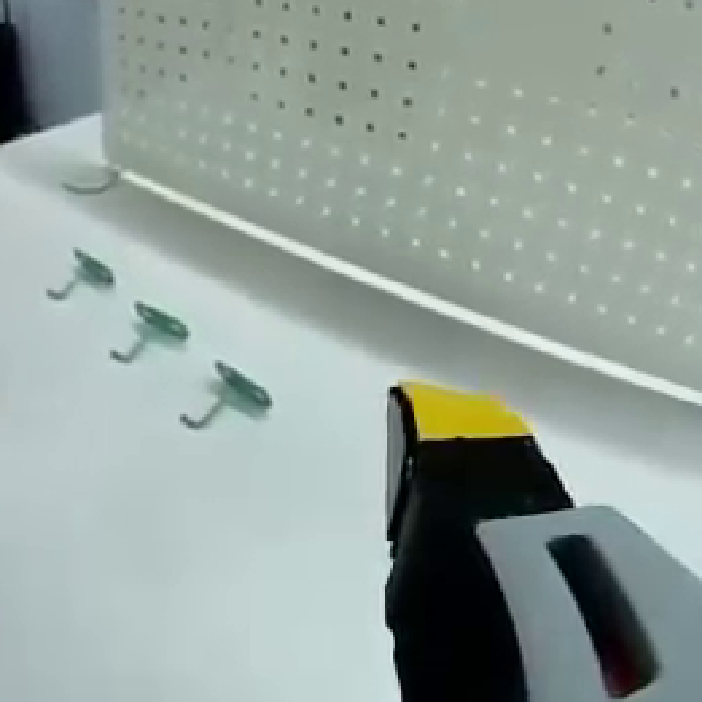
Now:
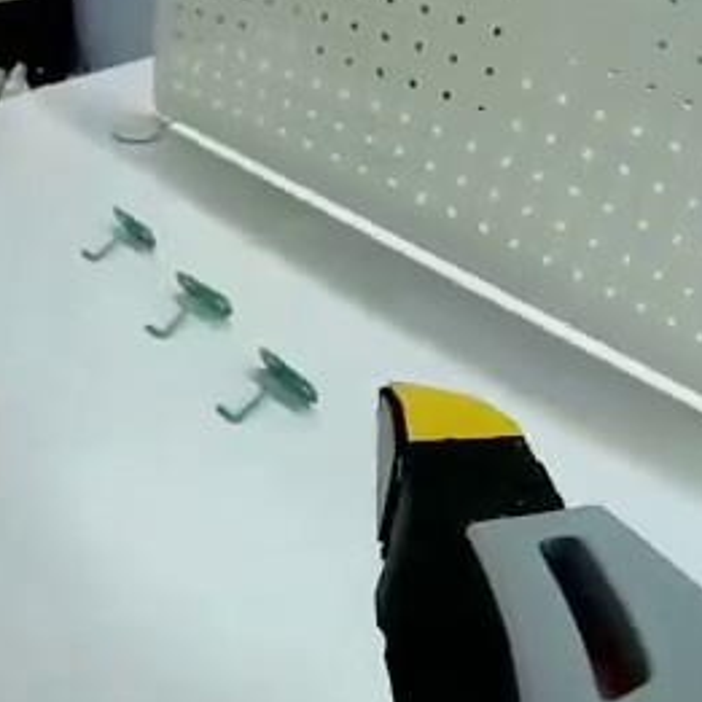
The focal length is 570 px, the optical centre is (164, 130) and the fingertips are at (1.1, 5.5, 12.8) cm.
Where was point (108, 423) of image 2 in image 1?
[81, 438]
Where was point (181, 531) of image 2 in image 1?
[156, 527]
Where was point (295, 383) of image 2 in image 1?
[251, 391]
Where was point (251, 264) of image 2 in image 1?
[203, 292]
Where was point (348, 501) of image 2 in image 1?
[307, 492]
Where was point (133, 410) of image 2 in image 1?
[103, 425]
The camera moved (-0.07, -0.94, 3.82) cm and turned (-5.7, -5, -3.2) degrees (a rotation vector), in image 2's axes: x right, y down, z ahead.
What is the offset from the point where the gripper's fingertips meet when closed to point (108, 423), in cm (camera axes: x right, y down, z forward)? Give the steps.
Same point in image 1: (81, 438)
Lens distortion: too large to triangulate
Depth by eye ~ 26.8 cm
Right of the camera ~ -2.9 cm
Down from the camera ~ 15.3 cm
Offset = (right, down, depth) - fingertips = (-2.9, 15.3, 26.8) - (1.1, 5.5, 12.8) = (-4.0, 9.8, 14.0) cm
Between the fingers? no
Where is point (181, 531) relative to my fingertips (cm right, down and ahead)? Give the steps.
Same point in image 1: (156, 527)
Lens distortion: significant, but it mostly cancels in the depth
Corrected for the turn = (156, 527) rotated by (5.7, 5, 3.2) degrees = (185, 449)
Disparity in y = 449 - 531 = -82 px
Pixels from centre = 449 - 130 = 319 px
Depth = (focal length * move down - pixels from centre * move ahead) / disparity = (570 * (-0.94) - 319 * 3.82) / (-82) = (-535.8 - 1218.58) / (-82) = -1754.38 / (-82) = 21.4 cm
Right of the camera ~ 0.8 cm
Down from the camera ~ 18.3 cm
Offset = (right, down, depth) - fingertips = (0.8, 18.3, 21.4) - (1.1, 5.5, 12.8) = (-0.3, 12.8, 8.6) cm
Between the fingers? no
